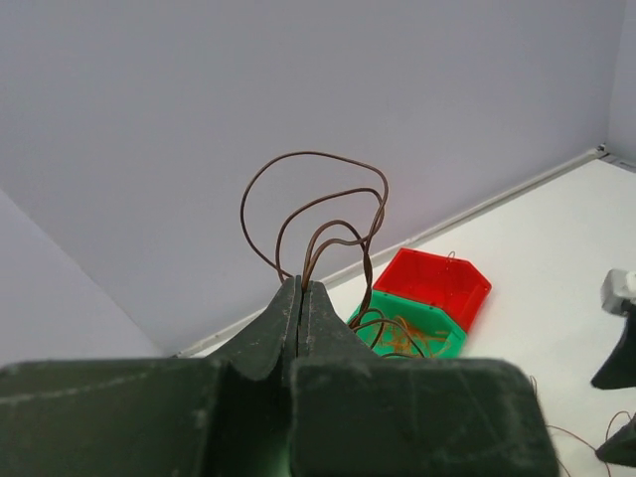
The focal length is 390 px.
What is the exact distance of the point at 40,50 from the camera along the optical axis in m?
0.529

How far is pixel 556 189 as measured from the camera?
87.8 cm

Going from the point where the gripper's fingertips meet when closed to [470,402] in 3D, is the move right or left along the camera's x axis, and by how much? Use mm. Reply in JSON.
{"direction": "right", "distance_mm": 18}

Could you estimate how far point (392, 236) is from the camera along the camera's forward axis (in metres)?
0.911

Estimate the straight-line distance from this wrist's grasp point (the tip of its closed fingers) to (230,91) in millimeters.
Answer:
569

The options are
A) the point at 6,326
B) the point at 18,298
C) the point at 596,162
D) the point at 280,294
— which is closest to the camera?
the point at 280,294

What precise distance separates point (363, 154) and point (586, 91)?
545 mm

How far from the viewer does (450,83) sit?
749 mm

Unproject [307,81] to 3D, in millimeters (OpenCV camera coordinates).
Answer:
(-23, -278, 664)

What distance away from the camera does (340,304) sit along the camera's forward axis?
2.721 ft

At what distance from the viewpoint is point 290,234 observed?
82.2cm

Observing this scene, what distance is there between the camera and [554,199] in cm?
85.7

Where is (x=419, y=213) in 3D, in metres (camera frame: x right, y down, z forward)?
(0.229, -0.072, 0.901)

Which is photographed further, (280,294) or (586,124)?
(586,124)

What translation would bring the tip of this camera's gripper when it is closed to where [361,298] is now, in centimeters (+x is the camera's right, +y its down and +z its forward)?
(9.1, 9.9, 67.6)

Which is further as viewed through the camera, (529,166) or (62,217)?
(529,166)

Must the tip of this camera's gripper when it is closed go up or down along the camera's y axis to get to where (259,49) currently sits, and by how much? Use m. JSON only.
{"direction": "up", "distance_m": 0.326}

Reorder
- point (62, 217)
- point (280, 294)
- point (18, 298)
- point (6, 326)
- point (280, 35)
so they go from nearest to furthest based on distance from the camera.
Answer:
point (280, 294) < point (6, 326) < point (18, 298) < point (280, 35) < point (62, 217)

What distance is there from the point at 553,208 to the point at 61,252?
0.977 m

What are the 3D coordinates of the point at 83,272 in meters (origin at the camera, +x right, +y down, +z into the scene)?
(-0.441, 0.053, 0.718)

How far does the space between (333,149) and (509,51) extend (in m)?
0.394

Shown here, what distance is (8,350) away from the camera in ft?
1.550

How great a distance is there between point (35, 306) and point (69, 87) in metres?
0.320

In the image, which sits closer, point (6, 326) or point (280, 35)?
point (6, 326)

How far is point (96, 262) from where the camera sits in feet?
2.357

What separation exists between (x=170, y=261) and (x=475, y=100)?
0.695 m

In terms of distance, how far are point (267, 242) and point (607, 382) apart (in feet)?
1.966
